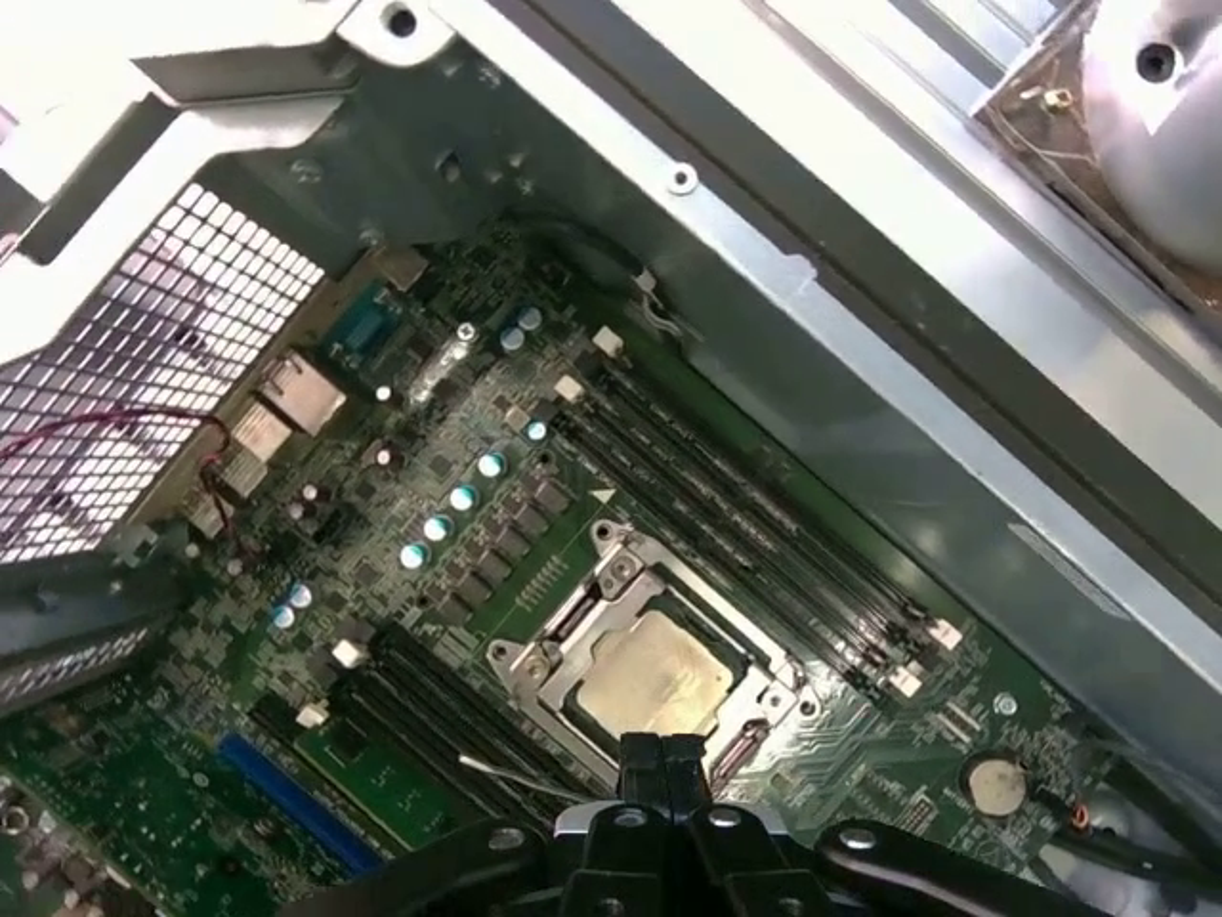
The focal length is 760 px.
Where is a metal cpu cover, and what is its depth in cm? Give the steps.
Pixel: (617, 663)
Edges: (564, 603), (747, 760)
Apparent size = √((747 − 564)² + (760 − 603)²) = 241 px
Physical size ≈ 8.3 cm
Depth = focal length × physical size / apparent size = 760 × 8.3 / 241 = 26.2 cm
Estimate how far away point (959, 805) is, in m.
0.27
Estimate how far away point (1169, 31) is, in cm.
24.9
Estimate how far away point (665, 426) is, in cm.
26.3
